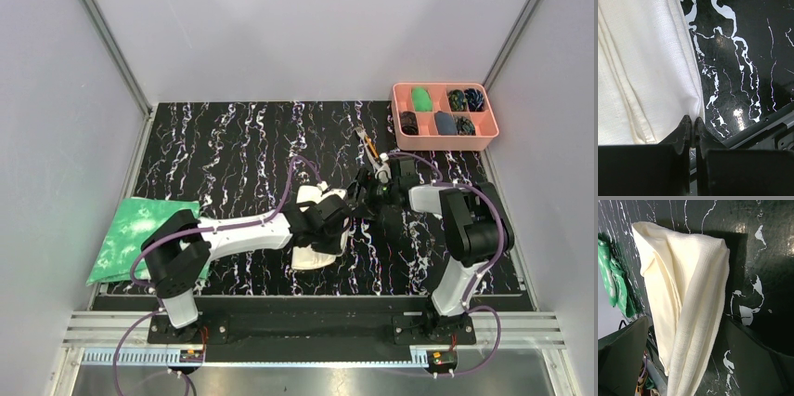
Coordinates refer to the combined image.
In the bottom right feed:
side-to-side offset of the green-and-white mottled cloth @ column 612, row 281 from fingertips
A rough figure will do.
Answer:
Roughly 23 cm to the left for the green-and-white mottled cloth @ column 612, row 281.
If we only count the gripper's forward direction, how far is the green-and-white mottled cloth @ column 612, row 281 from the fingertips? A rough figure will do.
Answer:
29 cm.
